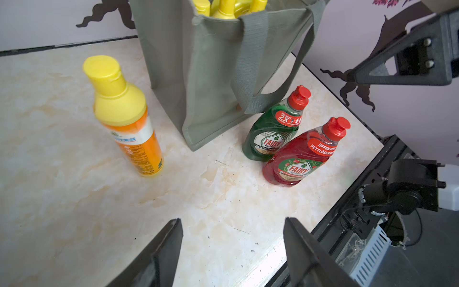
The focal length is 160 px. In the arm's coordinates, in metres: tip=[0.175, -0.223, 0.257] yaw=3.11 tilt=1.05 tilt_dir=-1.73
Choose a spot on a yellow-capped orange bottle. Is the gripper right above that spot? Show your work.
Yellow-capped orange bottle: pixel (120, 102)
Spot straight below the gripper: (202, 241)
Gap right in the picture ~ -0.108 m
Gap up in the picture ~ 0.107 m
Picture right, in the arm's axes = (cos(yaw), sin(yaw)) = (cos(3.11), sin(3.11)) = (-1.000, 0.032)
Picture up, in the arm's axes = (-sin(yaw), cos(yaw)) = (-0.032, -1.000)
Move = gap right * picture right + gap up * picture up = -0.108 * (-1.000, 0.032) + 0.107 * (-0.032, -1.000) = (0.105, -0.110) m
New position = tip + move = (0.175, -0.223) + (0.105, -0.110) = (0.280, -0.333) m
Distance to move = sqrt(0.105**2 + (-0.110)**2) = 0.152 m
Lined up (within 0.02 m)? 0.152 >= 0.02, so no
